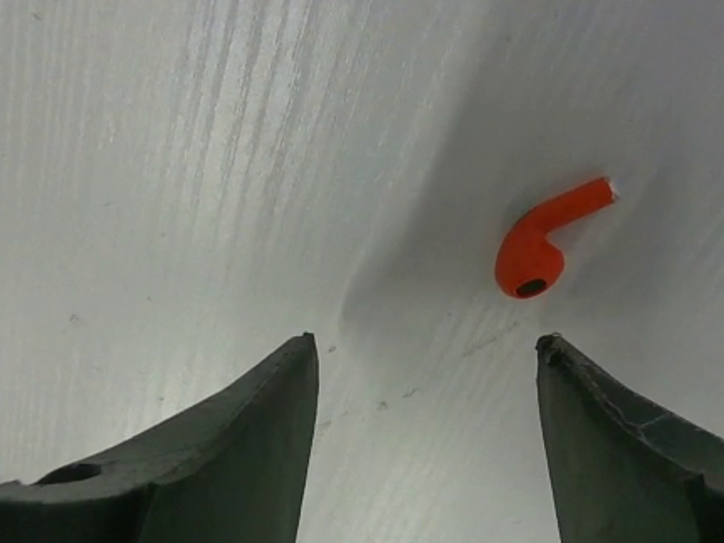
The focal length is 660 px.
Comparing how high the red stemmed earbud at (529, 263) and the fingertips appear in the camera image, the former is higher.
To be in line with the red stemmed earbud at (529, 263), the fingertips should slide 1 inch right.
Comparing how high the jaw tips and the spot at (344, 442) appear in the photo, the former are higher.
